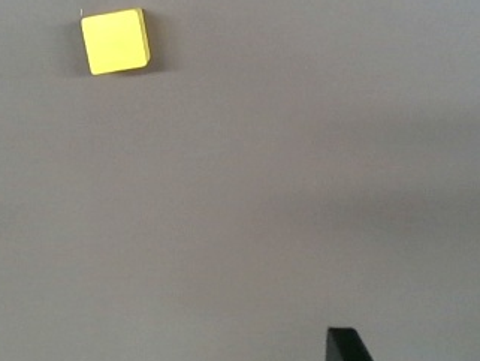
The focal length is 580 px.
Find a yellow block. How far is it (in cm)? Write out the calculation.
Location: (114, 38)
Edge pixels: (86, 46), (145, 36)
Span in the image = √((145 - 86)² + (46 - 36)²) = 60 px
Real span ≈ 5.0 cm
Distance from the camera = focal length · real span / span in the image = 580 · 5.0 / 60 = 48.3 cm
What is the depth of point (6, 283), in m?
0.601
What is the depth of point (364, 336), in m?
0.613
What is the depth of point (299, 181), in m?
0.572
